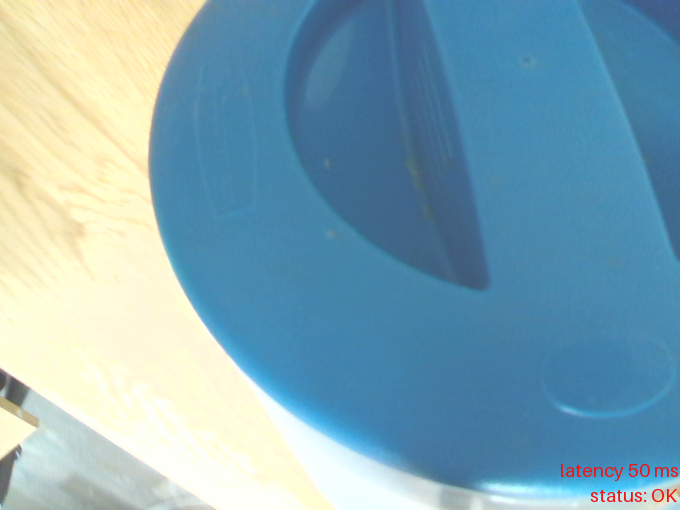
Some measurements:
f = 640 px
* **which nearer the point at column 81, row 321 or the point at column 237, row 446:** The point at column 81, row 321.
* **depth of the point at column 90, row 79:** 12.5 inches.
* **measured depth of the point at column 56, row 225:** 14.0 inches.
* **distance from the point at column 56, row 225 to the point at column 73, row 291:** 1.7 inches.
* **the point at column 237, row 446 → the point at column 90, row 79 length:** 10.6 inches.
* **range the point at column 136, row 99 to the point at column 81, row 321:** 5.7 inches.
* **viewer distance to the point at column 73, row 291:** 14.9 inches.
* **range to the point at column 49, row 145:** 13.0 inches.
